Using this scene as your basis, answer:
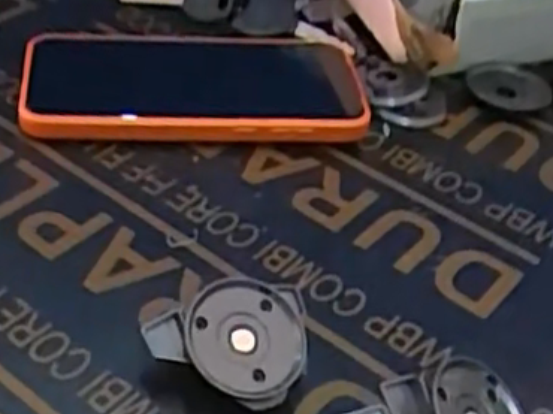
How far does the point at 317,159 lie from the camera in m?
0.43

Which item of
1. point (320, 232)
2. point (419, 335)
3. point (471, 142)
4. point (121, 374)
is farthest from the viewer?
point (471, 142)

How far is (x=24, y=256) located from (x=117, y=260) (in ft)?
0.12

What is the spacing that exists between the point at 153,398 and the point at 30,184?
127 millimetres

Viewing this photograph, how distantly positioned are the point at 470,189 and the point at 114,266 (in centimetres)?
17.2

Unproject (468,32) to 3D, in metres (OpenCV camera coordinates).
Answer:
(0.095, -0.087, 0.472)

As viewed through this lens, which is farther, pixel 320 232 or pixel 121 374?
pixel 320 232

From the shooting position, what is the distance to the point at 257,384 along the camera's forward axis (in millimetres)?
311

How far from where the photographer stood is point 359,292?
36.8 cm

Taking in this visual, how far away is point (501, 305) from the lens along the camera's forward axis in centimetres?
37.8

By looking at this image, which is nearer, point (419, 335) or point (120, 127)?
point (419, 335)

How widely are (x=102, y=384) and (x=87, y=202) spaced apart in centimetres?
10.1

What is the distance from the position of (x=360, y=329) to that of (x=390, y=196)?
0.281 feet

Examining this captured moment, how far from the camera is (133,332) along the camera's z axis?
0.33 metres

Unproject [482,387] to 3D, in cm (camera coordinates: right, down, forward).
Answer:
(6.8, 6.1, 31.5)

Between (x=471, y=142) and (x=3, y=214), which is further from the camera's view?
(x=471, y=142)

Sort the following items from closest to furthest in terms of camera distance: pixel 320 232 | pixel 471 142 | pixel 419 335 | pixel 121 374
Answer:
pixel 121 374
pixel 419 335
pixel 320 232
pixel 471 142

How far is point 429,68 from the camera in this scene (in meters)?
0.49

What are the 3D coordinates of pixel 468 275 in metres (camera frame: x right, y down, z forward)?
(0.078, 0.028, 0.388)

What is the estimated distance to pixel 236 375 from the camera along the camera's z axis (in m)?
0.31

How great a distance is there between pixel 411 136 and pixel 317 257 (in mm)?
106

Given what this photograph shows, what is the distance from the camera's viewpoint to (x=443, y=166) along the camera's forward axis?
0.44m

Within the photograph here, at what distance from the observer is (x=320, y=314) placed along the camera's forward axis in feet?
1.18
